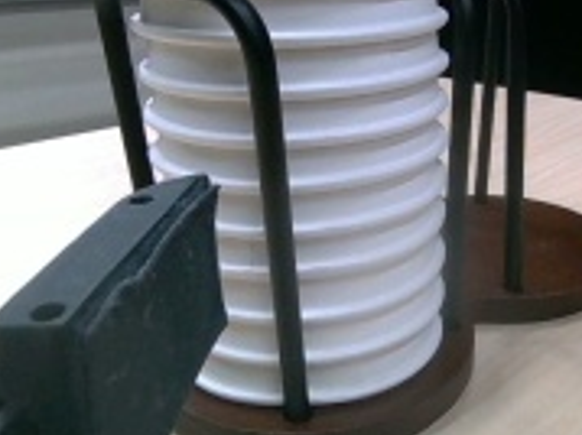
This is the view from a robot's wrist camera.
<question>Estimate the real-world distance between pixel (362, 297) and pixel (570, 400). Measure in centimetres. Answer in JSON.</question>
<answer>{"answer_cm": 7.9}</answer>
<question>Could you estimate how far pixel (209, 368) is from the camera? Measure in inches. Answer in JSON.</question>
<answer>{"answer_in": 8.2}</answer>
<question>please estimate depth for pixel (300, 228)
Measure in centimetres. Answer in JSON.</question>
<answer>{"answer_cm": 18.1}</answer>
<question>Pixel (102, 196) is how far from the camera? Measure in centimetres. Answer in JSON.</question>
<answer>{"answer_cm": 42.1}</answer>
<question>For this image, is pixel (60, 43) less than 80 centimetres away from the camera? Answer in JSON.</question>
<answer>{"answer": false}</answer>
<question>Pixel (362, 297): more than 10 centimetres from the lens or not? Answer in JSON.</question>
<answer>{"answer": true}</answer>
